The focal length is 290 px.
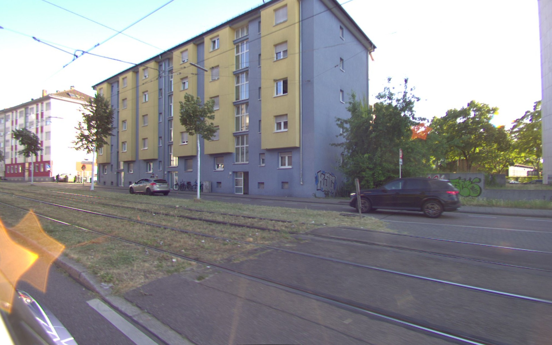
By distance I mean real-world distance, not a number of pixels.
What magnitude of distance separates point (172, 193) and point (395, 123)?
710 inches

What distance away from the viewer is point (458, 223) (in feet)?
32.9

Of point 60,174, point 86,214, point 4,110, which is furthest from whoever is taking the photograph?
point 4,110

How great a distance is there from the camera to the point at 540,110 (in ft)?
122

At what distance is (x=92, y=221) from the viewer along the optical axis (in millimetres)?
8601

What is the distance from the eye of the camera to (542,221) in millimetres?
10863

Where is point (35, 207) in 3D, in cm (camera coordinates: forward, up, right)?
(1209, -149, -994)

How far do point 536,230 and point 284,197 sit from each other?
49.5 feet

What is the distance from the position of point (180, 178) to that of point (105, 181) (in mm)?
18376

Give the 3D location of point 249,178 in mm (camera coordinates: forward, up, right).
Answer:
(24848, -548, -1950)

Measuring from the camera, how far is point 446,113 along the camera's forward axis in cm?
4151

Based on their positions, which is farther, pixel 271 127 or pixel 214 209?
pixel 271 127

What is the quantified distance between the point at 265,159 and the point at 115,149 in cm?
2726

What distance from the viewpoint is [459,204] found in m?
11.3

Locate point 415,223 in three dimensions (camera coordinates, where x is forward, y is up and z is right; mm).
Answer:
(9775, -1723, 4883)

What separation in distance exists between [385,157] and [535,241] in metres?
13.0

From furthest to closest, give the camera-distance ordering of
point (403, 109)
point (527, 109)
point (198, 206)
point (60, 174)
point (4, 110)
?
point (4, 110)
point (60, 174)
point (527, 109)
point (403, 109)
point (198, 206)

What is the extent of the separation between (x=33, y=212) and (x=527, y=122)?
5272 centimetres

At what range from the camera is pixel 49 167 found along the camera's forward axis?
177 feet

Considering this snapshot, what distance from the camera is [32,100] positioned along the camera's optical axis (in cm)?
6622

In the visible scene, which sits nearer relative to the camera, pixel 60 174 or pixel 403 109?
pixel 403 109

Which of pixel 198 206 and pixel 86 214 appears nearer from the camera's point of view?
pixel 86 214

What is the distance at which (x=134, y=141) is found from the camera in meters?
36.8
